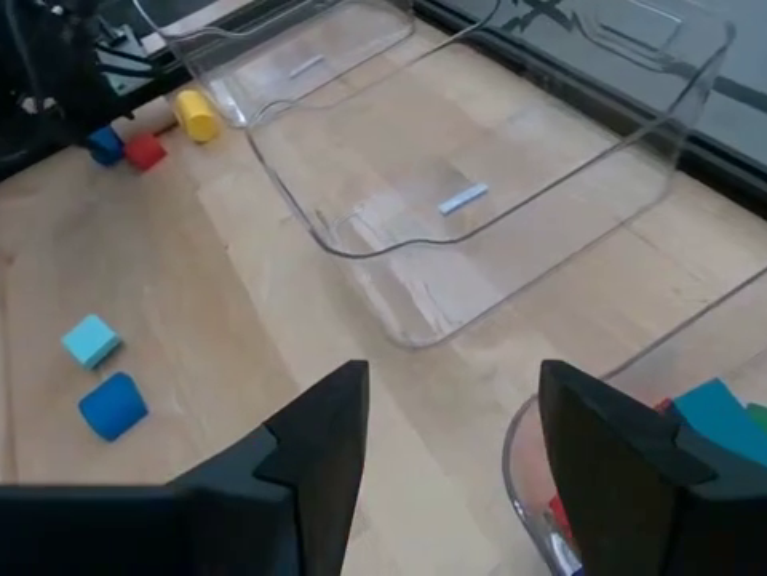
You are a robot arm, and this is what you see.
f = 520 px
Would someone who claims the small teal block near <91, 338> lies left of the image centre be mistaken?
No.

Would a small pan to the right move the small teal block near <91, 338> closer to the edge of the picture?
Yes.

